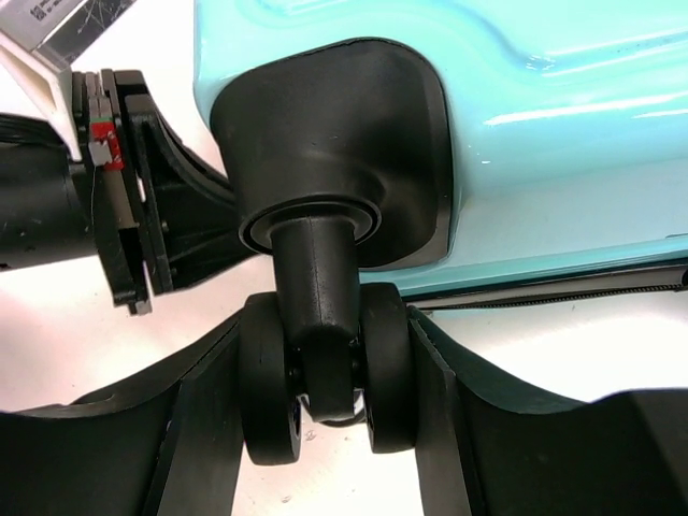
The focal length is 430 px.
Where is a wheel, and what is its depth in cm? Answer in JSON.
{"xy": [271, 409], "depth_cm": 11.1}
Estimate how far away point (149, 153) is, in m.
0.174
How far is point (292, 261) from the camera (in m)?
0.117
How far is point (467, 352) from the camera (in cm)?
10.1
